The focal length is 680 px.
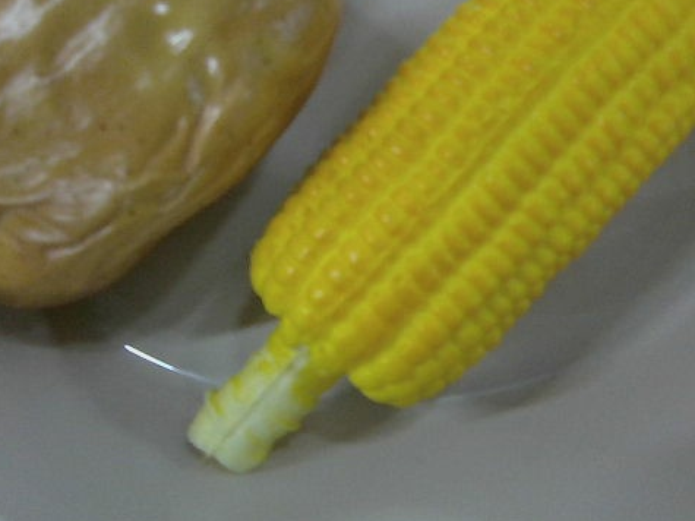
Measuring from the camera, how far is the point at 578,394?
148 mm

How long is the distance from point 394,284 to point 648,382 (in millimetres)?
60

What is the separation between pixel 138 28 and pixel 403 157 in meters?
0.05

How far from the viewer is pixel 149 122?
11.6 cm

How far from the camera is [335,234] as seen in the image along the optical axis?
0.425 feet

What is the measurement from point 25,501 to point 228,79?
80mm

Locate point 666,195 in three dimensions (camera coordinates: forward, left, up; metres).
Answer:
(0.154, -0.072, 0.015)

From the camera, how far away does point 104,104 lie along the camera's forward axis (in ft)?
0.38

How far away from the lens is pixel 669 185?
0.15 meters

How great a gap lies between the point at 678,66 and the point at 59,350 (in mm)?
138

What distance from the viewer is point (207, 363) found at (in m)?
0.16

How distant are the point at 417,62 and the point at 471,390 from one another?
7.3 cm

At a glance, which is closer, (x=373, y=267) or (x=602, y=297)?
(x=373, y=267)

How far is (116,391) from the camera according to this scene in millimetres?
147

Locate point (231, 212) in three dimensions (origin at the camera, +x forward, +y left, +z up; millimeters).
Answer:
(157, 27, 11)

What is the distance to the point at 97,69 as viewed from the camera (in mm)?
115

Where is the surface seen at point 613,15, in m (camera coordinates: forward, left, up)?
(0.126, -0.050, 0.046)

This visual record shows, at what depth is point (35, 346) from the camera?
143 millimetres

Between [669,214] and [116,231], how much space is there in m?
0.12

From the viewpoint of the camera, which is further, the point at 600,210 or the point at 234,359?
the point at 234,359

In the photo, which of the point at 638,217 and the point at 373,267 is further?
the point at 638,217
